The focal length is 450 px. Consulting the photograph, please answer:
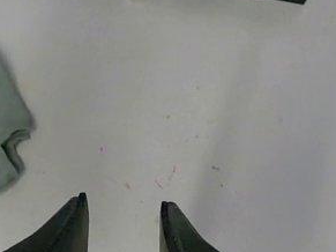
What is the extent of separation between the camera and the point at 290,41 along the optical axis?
441 mm

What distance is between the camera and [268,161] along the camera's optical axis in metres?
0.404

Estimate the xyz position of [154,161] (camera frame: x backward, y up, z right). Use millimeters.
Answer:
(-402, -32, -13)

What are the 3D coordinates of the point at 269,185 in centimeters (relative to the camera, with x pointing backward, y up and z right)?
(-39.8, -5.2, 8.8)

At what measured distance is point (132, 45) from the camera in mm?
436

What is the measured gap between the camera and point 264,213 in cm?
39.0

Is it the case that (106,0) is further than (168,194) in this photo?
Yes

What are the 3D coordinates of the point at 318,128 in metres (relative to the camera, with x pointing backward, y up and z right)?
(-0.414, -0.003, 0.134)

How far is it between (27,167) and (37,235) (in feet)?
1.011

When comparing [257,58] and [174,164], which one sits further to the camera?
[257,58]

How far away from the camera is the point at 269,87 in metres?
0.426

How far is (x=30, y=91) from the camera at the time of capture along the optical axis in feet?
1.380

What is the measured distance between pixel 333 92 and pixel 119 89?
0.196m

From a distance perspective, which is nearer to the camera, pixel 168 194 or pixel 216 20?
pixel 168 194

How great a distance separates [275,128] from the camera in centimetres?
41.4

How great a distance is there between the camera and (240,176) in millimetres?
400

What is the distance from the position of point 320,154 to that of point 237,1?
167 millimetres

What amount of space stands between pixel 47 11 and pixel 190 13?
0.140 meters

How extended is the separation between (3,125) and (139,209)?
14.3 centimetres

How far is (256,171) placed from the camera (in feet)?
1.316

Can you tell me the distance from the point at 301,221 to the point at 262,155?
6.6 cm
